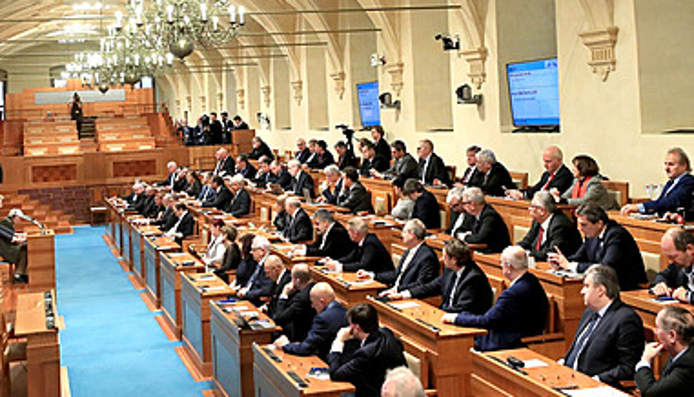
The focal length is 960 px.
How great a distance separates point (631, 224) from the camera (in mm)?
7798

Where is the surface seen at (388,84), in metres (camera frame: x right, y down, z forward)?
(0.82, -2.21, 18.52)

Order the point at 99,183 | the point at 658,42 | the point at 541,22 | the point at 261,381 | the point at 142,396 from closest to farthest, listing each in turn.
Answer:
the point at 261,381, the point at 142,396, the point at 658,42, the point at 541,22, the point at 99,183

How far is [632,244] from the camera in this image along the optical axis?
6.59 meters

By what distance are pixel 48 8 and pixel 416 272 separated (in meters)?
22.8

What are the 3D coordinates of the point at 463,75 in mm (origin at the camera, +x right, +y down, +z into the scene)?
(1891, -1995, 15391)

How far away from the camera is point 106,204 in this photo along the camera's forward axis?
24511mm

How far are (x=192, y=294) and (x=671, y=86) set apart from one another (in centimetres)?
587

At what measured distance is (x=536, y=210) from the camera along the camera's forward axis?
7.72 m

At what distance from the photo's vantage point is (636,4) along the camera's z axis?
10706 millimetres

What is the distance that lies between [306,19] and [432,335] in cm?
1729

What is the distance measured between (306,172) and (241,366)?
28.4ft

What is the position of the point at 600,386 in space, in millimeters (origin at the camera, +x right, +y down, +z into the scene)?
(1186, 884, 4413)

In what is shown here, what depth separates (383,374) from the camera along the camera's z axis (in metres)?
5.58

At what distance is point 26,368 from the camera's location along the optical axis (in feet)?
26.0

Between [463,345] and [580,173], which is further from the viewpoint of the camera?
[580,173]

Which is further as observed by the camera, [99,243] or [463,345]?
[99,243]

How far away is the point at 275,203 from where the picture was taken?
1490 cm

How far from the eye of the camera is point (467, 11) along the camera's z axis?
1457 centimetres

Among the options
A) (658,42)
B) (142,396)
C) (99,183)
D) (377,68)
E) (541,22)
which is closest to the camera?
(142,396)

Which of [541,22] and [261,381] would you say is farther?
[541,22]

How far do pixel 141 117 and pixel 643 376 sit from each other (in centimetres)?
2555

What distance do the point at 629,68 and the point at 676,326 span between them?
7.05m
